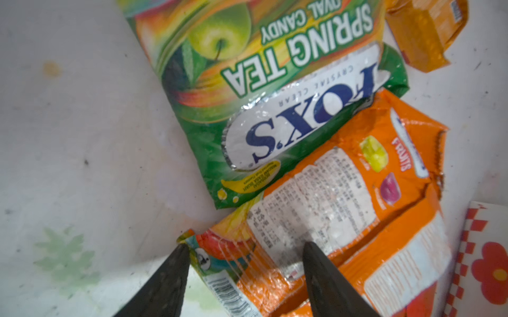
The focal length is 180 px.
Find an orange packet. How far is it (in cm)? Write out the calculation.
Position in the image: (366, 175)
Opposite edges: (213, 292), (438, 123)
Span in the image = √((438 − 213)² + (292 − 123)²) = 281 px
Actual span ≈ 14.1 cm
Depth = focal length × actual span / span in the image = 180 × 14.1 / 281 = 9.0 cm
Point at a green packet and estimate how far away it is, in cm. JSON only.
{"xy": [268, 70], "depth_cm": 7.3}
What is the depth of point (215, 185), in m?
0.091
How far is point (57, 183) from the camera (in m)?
0.081
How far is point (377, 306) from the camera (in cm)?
9.5
